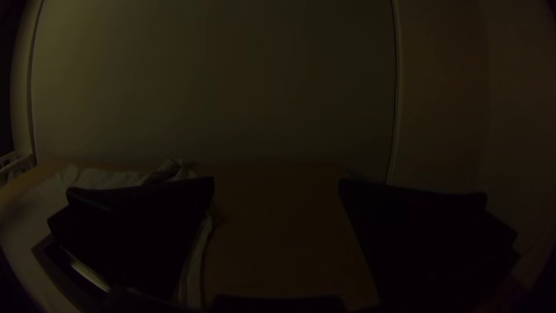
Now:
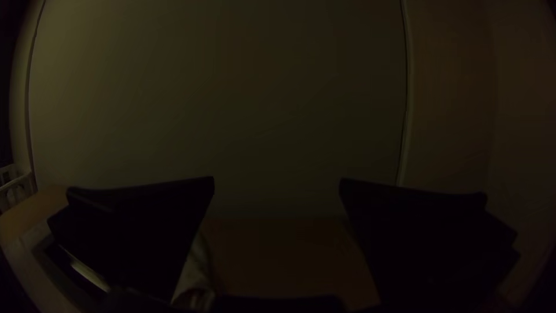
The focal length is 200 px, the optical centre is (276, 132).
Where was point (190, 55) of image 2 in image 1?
[195, 15]
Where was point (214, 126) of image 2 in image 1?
[215, 74]
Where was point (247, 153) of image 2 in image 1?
[247, 98]
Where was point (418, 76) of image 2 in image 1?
[406, 35]
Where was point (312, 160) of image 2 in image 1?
[309, 105]
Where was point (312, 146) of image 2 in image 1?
[308, 92]
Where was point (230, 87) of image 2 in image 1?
[231, 39]
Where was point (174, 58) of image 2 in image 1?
[179, 18]
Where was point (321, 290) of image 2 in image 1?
[325, 216]
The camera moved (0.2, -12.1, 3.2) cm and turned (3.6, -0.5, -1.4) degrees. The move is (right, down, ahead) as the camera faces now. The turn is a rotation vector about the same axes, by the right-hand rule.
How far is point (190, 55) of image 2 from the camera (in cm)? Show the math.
Same point in image 1: (195, 15)
Lens distortion: too large to triangulate
Depth: about 48.8 cm
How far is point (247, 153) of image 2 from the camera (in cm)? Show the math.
Same point in image 1: (247, 98)
Lens distortion: small
With the camera's turn undone = (247, 98) rotated by (-3.6, 0.5, 1.4) degrees = (250, 110)
Shift in y = 110 - 153 = -43 px
Pixels from centre = 110 - 132 = -22 px
Depth = (focal length * move down - pixels from centre * move ahead) / shift = (200 * (-12.1) - (-22) * 3.2) / (-43) = (-2420 - (-70.4)) / (-43) = -2349.6 / (-43) = 54.6 cm
